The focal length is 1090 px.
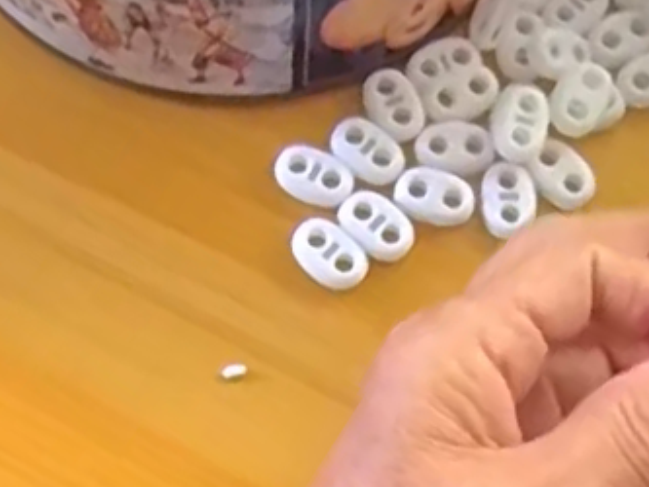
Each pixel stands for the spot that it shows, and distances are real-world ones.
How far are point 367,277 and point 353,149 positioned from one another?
0.124ft

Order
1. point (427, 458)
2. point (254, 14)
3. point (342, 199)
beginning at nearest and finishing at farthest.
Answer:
point (427, 458) → point (254, 14) → point (342, 199)

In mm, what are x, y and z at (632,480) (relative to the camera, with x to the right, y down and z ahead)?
(63, 48, 221)

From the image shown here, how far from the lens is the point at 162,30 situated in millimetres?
289

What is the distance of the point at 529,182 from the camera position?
1.019 ft

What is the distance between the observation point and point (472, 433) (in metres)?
0.23

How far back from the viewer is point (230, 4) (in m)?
0.28

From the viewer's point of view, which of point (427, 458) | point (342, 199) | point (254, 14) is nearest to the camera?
point (427, 458)

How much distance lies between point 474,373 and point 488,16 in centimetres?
13.5

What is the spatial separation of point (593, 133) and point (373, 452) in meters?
0.14

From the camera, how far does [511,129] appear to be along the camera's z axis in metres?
0.31

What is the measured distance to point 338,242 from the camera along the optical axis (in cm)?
30.1

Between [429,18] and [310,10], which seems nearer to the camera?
[310,10]

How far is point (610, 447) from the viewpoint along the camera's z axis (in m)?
0.22

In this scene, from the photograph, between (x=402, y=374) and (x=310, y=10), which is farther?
(x=310, y=10)

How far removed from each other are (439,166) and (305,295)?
5.3cm

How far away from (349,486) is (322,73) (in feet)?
0.44

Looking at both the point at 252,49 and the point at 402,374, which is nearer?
the point at 402,374

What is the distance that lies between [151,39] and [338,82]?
2.29 inches

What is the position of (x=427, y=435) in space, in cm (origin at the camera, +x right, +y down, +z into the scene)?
(2.1, 4.0, 22.4)

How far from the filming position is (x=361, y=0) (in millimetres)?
288

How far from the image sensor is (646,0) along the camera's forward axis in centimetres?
32.7

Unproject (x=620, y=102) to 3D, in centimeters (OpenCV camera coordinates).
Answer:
(8.6, -4.1, 31.7)
